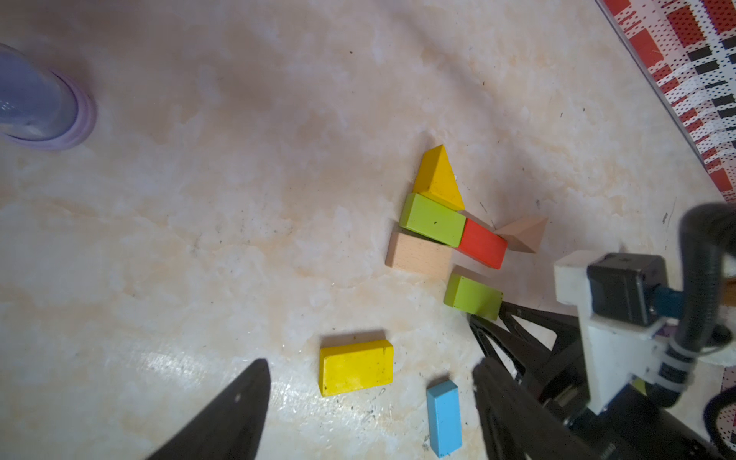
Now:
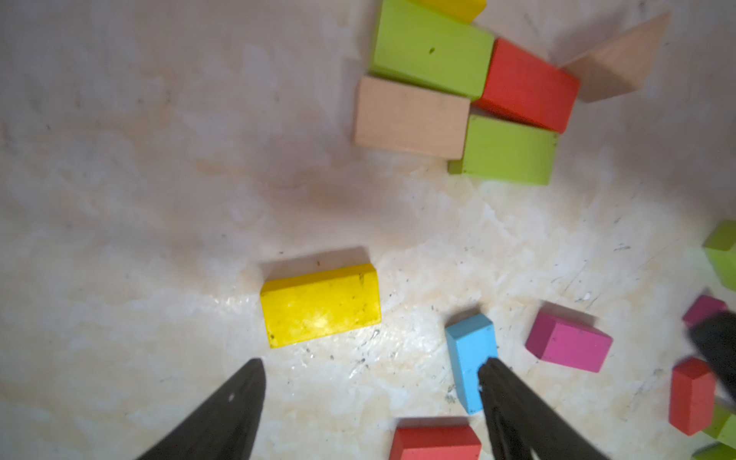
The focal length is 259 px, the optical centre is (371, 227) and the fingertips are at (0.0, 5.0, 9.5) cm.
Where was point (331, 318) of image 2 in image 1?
[362, 377]
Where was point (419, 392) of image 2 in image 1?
[405, 440]
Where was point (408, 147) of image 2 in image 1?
[418, 272]
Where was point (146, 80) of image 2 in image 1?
[281, 220]
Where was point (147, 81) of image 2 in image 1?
[282, 221]
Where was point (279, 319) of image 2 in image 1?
[332, 375]
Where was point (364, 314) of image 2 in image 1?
[383, 376]
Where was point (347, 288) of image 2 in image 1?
[375, 356]
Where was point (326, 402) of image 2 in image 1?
[342, 444]
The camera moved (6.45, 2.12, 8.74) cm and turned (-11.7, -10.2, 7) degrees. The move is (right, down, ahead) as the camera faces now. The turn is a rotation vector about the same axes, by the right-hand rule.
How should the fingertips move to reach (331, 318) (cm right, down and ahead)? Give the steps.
In image 1: (362, 377)
Lens distortion: small
Corrected for the turn = (362, 377) rotated by (11.7, 10.2, -7) degrees = (421, 312)
Disparity in x = 421 - 331 = 90 px
Pixels from centre = 421 - 371 = 50 px
Depth = (focal length · move right - pixels from centre · move ahead) / disparity = (259 · 6.45 - 50 · 8.74) / 90 = (1670.55 - 437) / 90 = 1233.55 / 90 = 13.7 cm
Right of the camera ≈ -2.1 cm
Down from the camera ≈ 4.5 cm
From the fingertips = (right, down, depth) - fingertips = (-2.1, 4.5, 13.7) - (0.0, 5.0, 9.5) = (-2.1, -0.5, 4.2) cm
Between the fingers? no
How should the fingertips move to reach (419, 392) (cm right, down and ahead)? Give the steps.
In image 1: (405, 440)
Lens distortion: small
Corrected for the turn = (405, 440) rotated by (11.7, 10.2, -7) degrees = (467, 363)
Disparity in x = 467 - 419 = 48 px
Pixels from centre = 467 - 371 = 96 px
Depth = (focal length · move right - pixels from centre · move ahead) / disparity = (259 · 6.45 - 96 · 8.74) / 48 = (1670.55 - 839.04) / 48 = 831.51 / 48 = 17.3 cm
Right of the camera ≈ 3.2 cm
Down from the camera ≈ 10.3 cm
From the fingertips = (right, down, depth) - fingertips = (3.2, 10.3, 17.3) - (0.0, 5.0, 9.5) = (3.2, 5.3, 7.8) cm
Between the fingers? no
